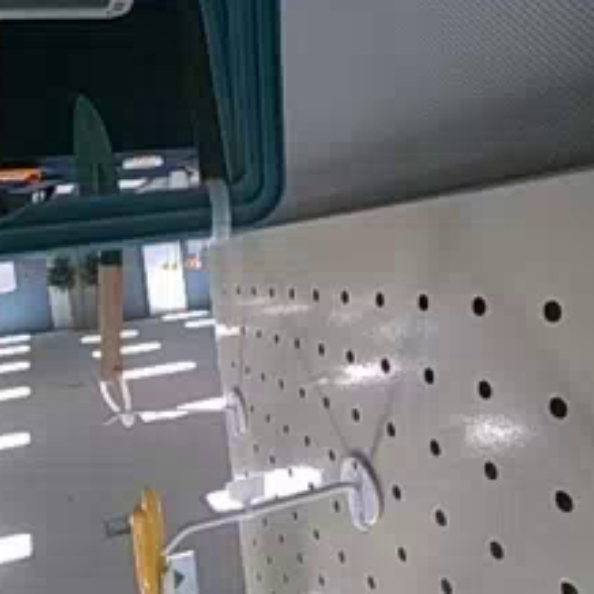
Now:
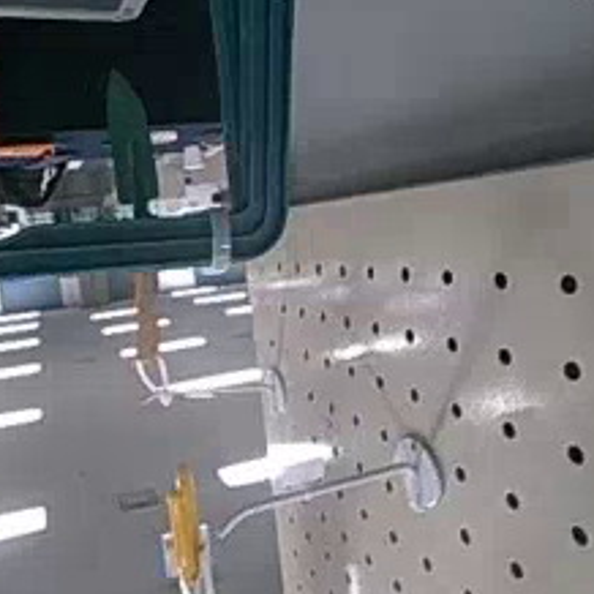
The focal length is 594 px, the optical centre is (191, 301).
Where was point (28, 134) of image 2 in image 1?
[13, 159]
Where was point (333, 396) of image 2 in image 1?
[287, 416]
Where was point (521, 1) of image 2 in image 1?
[441, 39]
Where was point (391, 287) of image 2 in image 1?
[333, 309]
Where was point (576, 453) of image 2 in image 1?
[491, 469]
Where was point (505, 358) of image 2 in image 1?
[429, 377]
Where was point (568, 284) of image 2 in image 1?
[478, 306]
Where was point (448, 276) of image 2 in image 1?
[380, 298]
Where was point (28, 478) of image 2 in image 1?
[14, 503]
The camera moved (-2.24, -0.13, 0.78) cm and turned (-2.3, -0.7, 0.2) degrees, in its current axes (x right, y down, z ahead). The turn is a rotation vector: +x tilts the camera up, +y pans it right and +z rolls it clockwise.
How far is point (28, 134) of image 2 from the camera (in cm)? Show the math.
In image 1: (13, 159)
Lens distortion: small
Corrected for the turn = (13, 159) rotated by (2.3, 0.7, -0.2) degrees = (19, 135)
Disparity in x = 19 − 28 = -9 px, too small to triangulate
Estimated depth ≈ 143.1 cm
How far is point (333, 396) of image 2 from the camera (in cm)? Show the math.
In image 1: (287, 416)
Lens distortion: small
Corrected for the turn = (287, 416) rotated by (2.3, 0.7, -0.2) degrees = (294, 391)
Disparity in x = 294 − 333 = -39 px
Pixels from centre = 294 − 191 = 103 px
Depth = (focal length × move right − pixels from centre × move ahead) / disparity = (594 × (-2.24) − 103 × 0.78) / (-39) = (-1330.56 − 80.34) / (-39) = -1410.9 / (-39) = 36.2 cm
